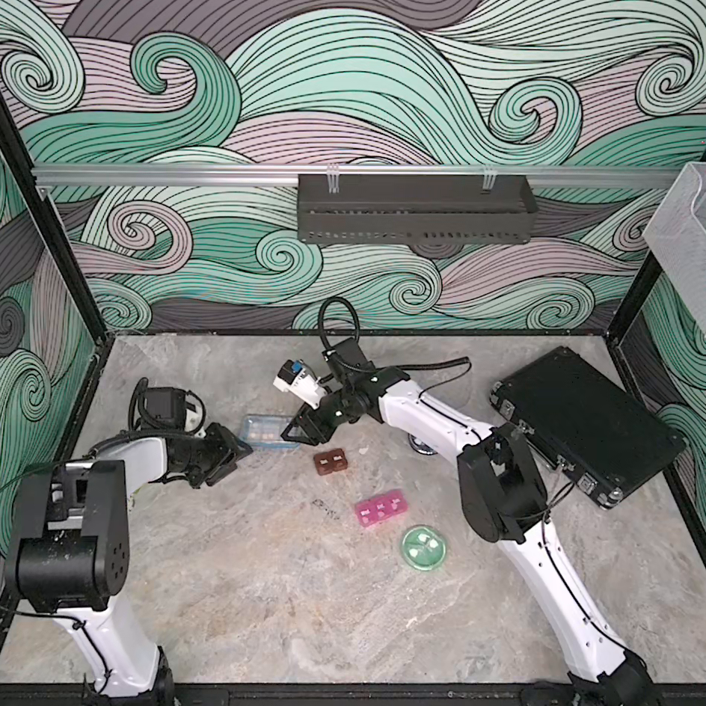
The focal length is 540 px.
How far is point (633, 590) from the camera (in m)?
0.871
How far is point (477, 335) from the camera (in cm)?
125.9
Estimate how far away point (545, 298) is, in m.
1.220
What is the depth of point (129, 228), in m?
1.080
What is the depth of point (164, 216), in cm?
106.3
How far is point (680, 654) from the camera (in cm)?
80.9
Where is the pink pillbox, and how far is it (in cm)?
(370, 511), 94.0 cm
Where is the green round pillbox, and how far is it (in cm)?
(423, 548), 89.8 cm
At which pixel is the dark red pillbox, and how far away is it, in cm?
(330, 461), 99.3 cm
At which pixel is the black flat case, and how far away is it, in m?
(605, 441), 0.997 m
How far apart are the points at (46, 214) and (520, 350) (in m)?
1.003
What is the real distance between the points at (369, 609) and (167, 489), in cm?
41.7
